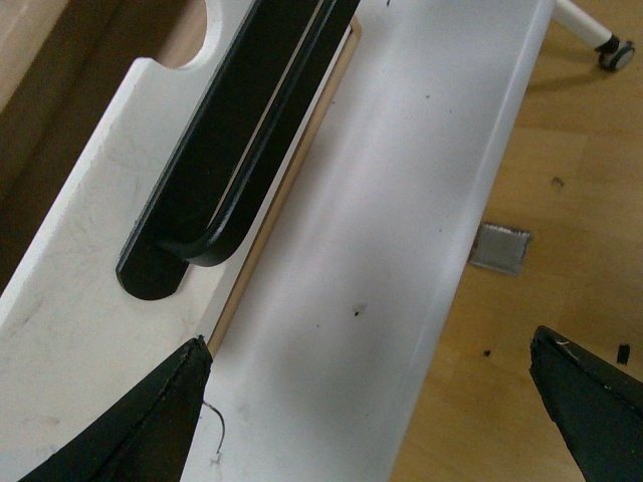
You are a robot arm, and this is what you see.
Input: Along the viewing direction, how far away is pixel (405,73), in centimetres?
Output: 32 centimetres
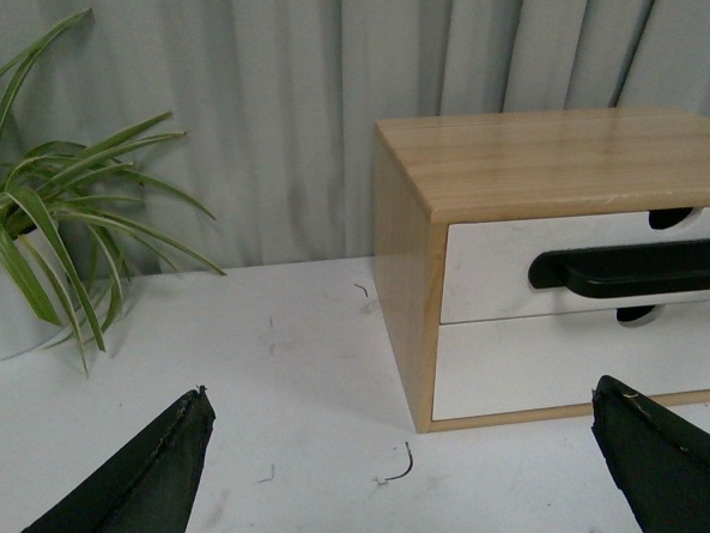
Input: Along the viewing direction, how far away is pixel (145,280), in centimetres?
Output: 63 centimetres
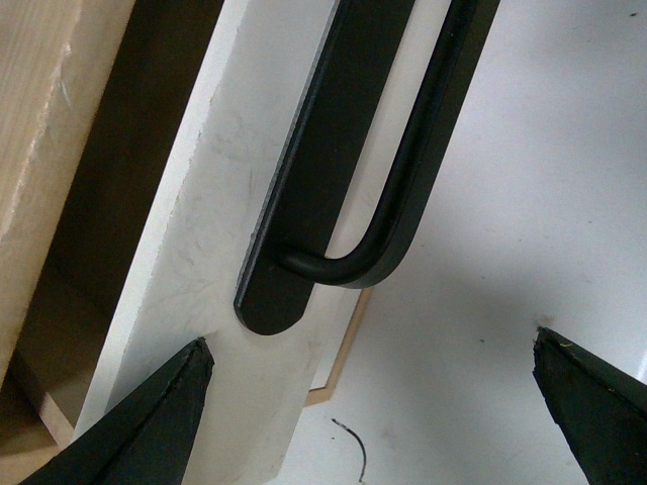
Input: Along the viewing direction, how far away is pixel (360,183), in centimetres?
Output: 12 centimetres
